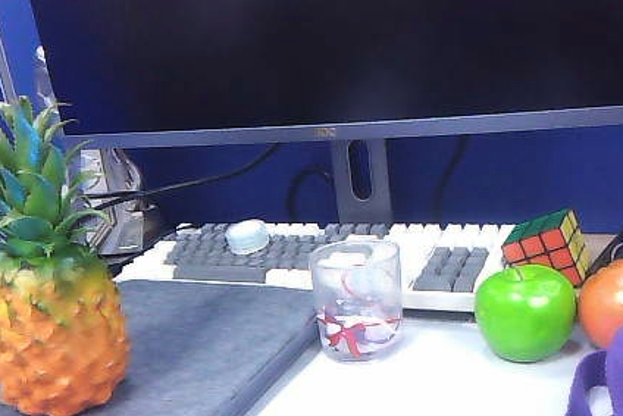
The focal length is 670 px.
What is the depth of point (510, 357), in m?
0.54
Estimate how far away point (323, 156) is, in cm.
79.7
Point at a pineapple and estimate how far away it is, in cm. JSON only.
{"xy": [52, 325], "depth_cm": 46.2}
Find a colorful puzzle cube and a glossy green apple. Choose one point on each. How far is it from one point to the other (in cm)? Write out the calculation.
Colorful puzzle cube: pixel (548, 240), depth ≈ 60.4 cm
Glossy green apple: pixel (526, 303), depth ≈ 52.1 cm
Offset in the image plane ≈ 6.9 cm
Depth offset = 60.4 − 52.1 = 8.3 cm
Total distance = √(offset in the image plane² + depth offset²) = √(6.9² + 8.3²) = 10.8 cm
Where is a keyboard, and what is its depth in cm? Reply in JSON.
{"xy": [447, 259], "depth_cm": 66.4}
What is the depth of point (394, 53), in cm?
60.3
